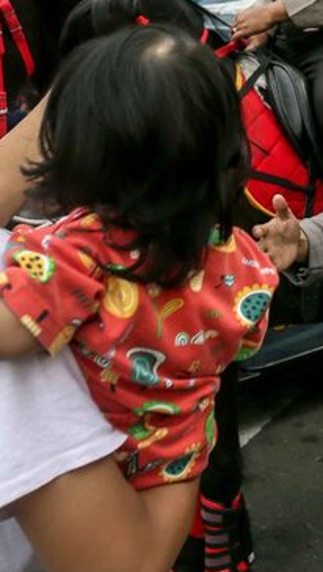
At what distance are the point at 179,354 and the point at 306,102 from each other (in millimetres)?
2274

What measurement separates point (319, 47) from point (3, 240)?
2.62 metres

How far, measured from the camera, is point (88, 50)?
3.66ft

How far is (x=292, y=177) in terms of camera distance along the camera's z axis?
3.32 metres

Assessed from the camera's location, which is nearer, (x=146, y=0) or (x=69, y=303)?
(x=69, y=303)

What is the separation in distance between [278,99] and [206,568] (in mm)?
1572

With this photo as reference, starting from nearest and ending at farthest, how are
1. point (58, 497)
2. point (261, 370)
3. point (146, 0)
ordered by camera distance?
point (58, 497) → point (146, 0) → point (261, 370)

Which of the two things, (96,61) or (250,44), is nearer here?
(96,61)

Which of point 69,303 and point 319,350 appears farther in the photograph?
point 319,350

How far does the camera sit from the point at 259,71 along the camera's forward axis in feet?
10.7

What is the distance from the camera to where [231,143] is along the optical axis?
1139 mm

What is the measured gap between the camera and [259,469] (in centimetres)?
455

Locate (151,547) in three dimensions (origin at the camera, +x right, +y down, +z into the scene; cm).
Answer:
(-1, 27, 104)

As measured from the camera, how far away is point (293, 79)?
3265 millimetres

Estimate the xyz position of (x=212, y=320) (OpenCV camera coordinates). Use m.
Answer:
(0.06, 0.04, 1.16)

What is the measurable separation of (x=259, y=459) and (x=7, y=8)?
2682 millimetres

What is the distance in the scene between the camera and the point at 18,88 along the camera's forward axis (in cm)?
286

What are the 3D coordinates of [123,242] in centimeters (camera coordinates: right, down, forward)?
(-4, -5, 110)

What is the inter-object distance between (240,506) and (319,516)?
88 cm

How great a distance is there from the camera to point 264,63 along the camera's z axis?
329 centimetres

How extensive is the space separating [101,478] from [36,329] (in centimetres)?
16

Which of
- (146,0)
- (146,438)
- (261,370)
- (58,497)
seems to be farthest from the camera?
(261,370)

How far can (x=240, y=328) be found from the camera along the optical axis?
1.18 metres
